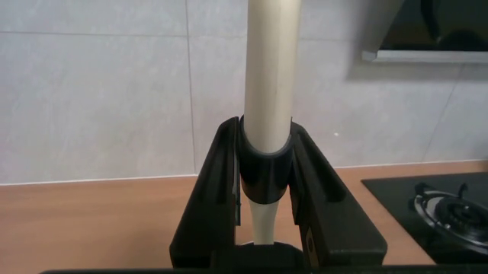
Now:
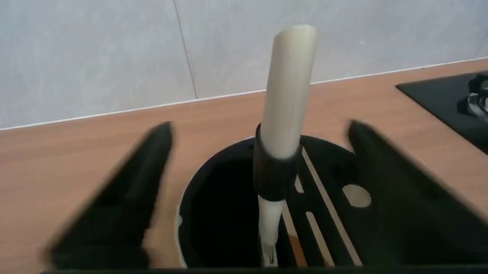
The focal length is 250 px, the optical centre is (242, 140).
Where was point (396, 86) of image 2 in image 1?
[361, 181]
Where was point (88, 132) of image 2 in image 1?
[95, 199]
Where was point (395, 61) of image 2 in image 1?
[360, 158]
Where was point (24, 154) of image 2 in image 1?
[33, 217]
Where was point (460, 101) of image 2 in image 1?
[410, 200]
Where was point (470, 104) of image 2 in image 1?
[416, 204]
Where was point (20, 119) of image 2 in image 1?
[31, 180]
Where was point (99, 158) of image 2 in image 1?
[105, 228]
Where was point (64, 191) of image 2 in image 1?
[71, 259]
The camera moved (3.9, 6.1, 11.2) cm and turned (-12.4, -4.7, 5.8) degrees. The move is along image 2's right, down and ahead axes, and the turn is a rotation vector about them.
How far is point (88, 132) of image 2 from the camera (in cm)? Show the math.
In image 1: (95, 199)
Lens distortion: small
With the camera's turn undone = (95, 199) rotated by (12.4, 4.7, -5.8) degrees = (129, 155)
Shift in x = 129 - 88 = 41 px
Pixels from centre = 129 - 242 = -113 px
Depth = (focal length * move right - pixels from centre * move ahead) / shift = (250 * 3.9 - (-113) * 11.2) / 41 = (975 - (-1265.6)) / 41 = 2240.6 / 41 = 54.6 cm
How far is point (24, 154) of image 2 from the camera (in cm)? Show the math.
In image 1: (33, 217)
Lens distortion: small
With the camera's turn undone = (33, 217) rotated by (12.4, 4.7, -5.8) degrees = (79, 175)
Shift in x = 79 - 24 = 55 px
Pixels from centre = 79 - 242 = -163 px
Depth = (focal length * move right - pixels from centre * move ahead) / shift = (250 * 3.9 - (-163) * 11.2) / 55 = (975 - (-1825.6)) / 55 = 2800.6 / 55 = 50.9 cm
